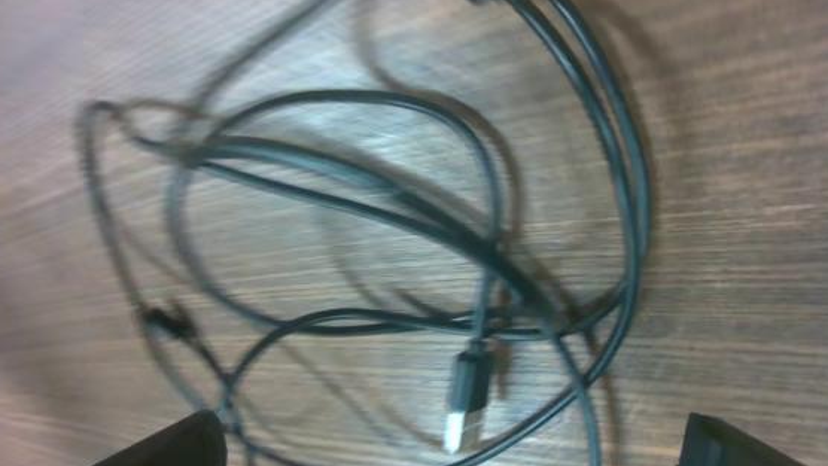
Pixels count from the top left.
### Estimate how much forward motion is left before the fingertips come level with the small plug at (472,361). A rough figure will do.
Around 4 centimetres to go.

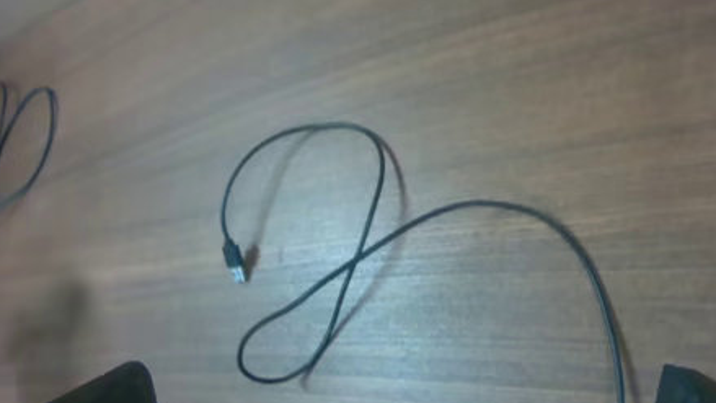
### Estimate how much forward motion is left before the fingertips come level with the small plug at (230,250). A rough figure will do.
Around 30 centimetres to go.

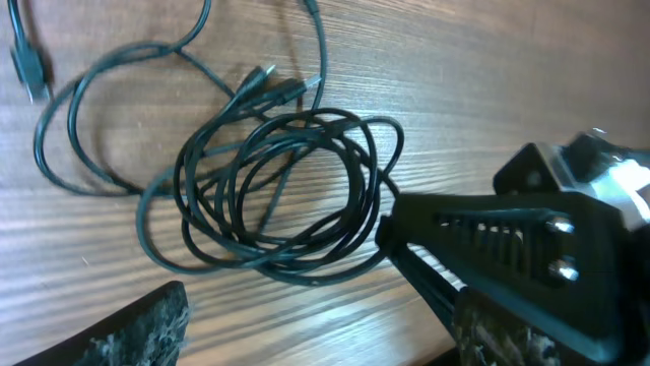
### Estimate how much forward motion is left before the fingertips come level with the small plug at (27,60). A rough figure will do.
Around 9 centimetres to go.

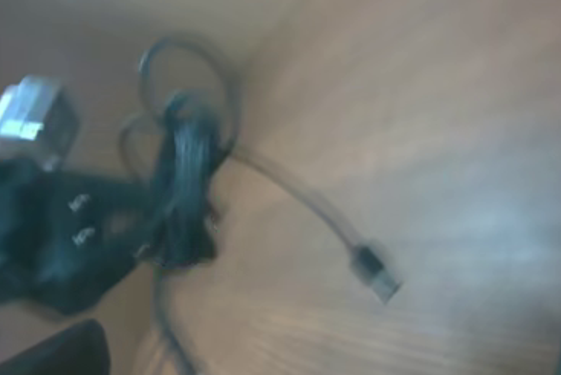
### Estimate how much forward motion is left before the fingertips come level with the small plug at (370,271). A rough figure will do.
Around 26 centimetres to go.

